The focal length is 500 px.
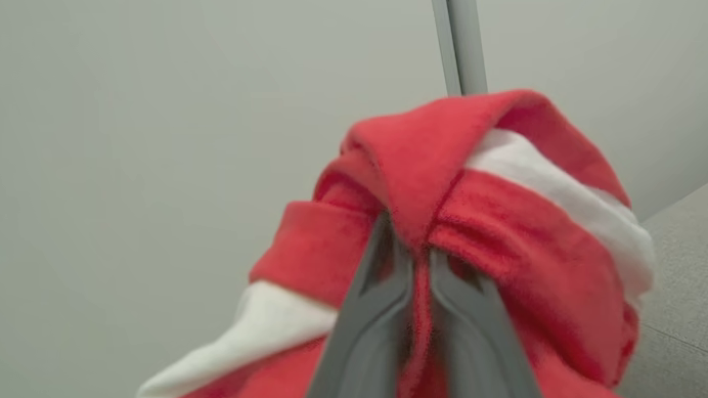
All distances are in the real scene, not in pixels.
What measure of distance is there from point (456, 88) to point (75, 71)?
0.47 m

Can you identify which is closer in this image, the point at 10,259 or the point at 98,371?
the point at 10,259

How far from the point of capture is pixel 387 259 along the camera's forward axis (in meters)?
0.09

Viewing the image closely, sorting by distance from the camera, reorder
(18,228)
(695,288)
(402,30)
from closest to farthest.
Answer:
(695,288) < (18,228) < (402,30)

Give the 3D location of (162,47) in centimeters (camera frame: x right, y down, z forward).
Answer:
(-19.4, -15.7, 54.2)

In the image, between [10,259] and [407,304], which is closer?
[407,304]

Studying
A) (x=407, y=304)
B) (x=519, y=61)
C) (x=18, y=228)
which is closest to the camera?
(x=407, y=304)

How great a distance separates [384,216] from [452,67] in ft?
2.17

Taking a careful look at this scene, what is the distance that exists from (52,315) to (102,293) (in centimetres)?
4.8

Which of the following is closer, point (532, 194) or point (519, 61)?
point (532, 194)

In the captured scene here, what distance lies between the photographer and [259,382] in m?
0.10

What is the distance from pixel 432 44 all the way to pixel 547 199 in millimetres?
637

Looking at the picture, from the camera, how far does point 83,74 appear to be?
0.52m

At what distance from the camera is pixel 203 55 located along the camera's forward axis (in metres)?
0.56

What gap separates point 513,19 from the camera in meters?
0.74

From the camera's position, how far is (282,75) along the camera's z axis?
23.75 inches

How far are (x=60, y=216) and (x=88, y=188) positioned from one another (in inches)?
1.41

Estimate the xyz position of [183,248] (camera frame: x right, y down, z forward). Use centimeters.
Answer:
(-18.5, 5.4, 59.0)

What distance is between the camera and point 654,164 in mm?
992

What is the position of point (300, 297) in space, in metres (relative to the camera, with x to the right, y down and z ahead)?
(-0.010, 0.019, 0.102)

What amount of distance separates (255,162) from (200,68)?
11.9cm

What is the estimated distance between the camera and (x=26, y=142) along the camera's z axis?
1.664ft

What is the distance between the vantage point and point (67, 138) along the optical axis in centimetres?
52.1
